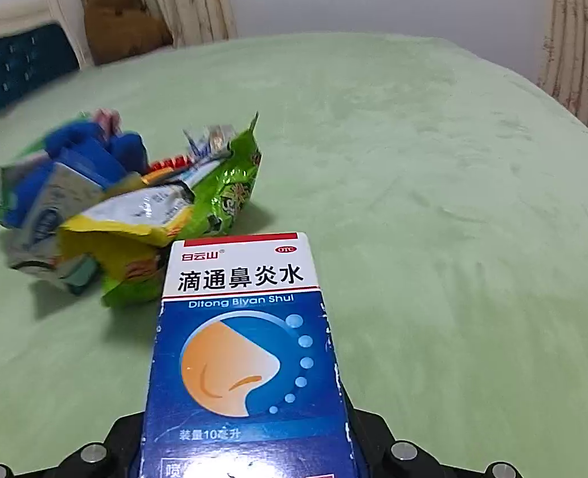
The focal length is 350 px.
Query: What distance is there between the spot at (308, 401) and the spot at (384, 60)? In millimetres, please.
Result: 742 mm
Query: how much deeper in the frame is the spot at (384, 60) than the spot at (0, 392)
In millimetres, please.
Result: 536 mm
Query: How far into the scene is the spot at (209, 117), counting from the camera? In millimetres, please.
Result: 419 mm
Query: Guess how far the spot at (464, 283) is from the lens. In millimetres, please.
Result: 160 mm
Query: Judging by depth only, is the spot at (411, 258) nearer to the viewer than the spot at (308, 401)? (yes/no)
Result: no
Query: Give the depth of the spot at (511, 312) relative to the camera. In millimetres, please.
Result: 141 mm
